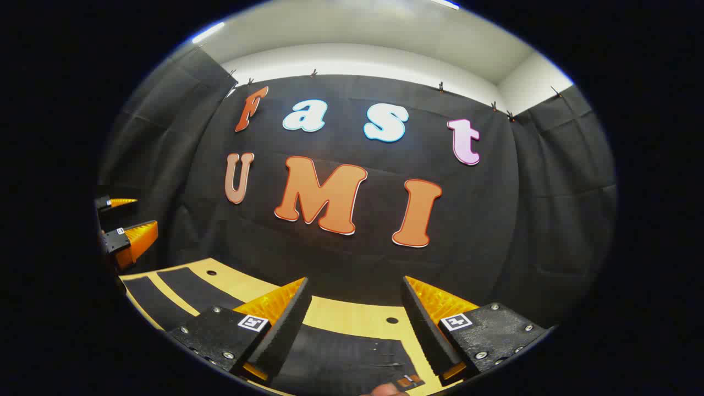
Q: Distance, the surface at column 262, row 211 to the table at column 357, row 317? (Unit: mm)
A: Approximately 643 mm
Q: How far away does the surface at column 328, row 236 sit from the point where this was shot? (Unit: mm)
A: Approximately 686 mm
